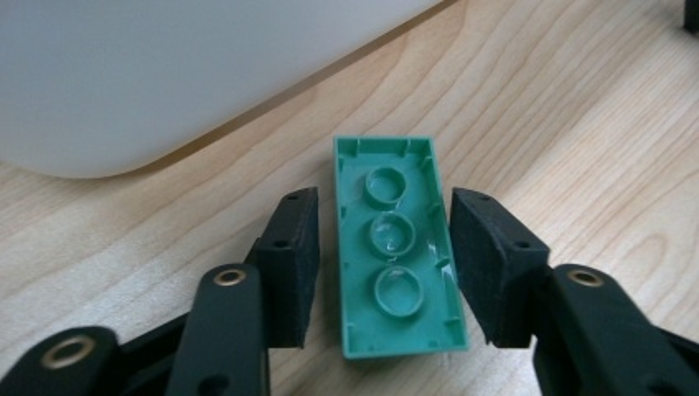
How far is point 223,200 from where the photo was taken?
0.114 metres

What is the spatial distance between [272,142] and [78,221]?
0.064 meters

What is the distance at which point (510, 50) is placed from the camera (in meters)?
0.157

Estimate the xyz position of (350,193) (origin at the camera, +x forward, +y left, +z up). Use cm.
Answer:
(9.3, 0.0, 0.1)

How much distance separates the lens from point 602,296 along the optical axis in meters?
0.061

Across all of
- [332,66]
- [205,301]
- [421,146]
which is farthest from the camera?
[332,66]

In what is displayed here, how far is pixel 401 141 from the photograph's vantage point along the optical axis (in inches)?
3.77

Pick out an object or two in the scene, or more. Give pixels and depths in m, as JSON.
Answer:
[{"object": "green brick", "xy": [398, 248], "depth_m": 0.087}]

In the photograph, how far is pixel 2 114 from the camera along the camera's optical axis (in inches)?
2.84

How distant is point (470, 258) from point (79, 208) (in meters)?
0.114

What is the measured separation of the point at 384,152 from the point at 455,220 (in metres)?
0.026

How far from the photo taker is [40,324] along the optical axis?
95mm

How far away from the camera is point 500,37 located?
0.160m

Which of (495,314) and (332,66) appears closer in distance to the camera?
(495,314)

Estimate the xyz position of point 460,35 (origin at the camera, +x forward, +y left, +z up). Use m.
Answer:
(0.158, -0.049, 0.072)

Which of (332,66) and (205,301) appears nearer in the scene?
(205,301)

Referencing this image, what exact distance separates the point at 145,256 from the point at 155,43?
0.198ft

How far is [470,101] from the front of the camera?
0.142 m
